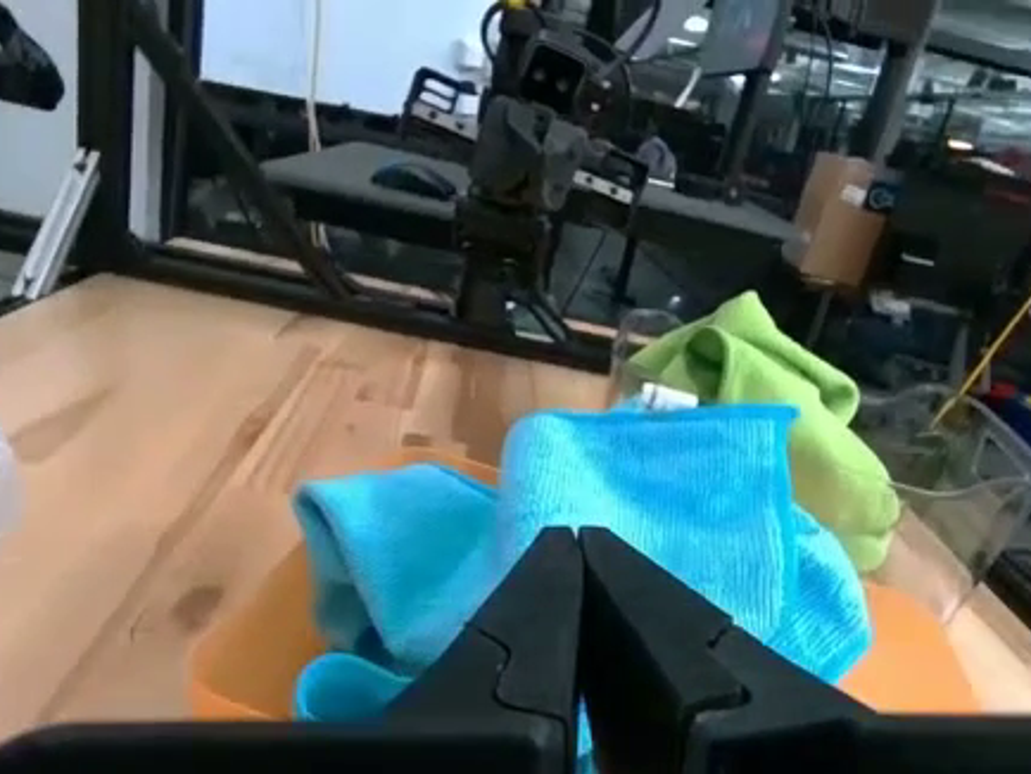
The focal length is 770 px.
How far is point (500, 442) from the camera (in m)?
0.571
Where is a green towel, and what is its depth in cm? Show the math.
Pixel: (725, 357)
Opposite edges: (689, 325), (899, 514)
Size in the image = √((899 - 689)² + (514 - 325)²) = 283 px
True size ≈ 16.2 cm
Depth = focal length · true size / size in the image = 770 · 16.2 / 283 = 44.1 cm
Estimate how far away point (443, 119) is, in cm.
56.2
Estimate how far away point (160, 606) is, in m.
0.333
